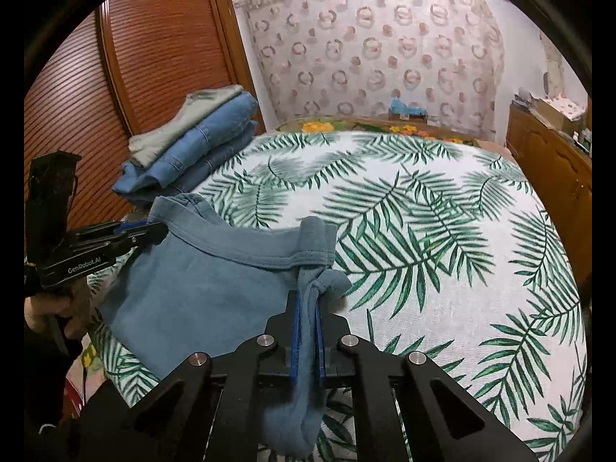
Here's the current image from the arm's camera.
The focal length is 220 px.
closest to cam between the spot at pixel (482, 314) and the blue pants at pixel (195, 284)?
The spot at pixel (482, 314)
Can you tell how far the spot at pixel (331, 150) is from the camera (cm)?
31.4 cm
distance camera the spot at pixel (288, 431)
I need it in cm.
7.9 cm
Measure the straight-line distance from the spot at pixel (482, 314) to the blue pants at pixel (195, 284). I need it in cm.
21.3 cm
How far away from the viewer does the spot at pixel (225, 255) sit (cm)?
16.3 cm
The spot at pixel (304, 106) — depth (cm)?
191.5 cm
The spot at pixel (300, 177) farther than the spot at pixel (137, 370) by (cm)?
15.3 cm
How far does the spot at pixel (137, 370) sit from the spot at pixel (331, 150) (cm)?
35.9 cm
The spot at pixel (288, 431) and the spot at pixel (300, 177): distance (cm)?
25.8 cm
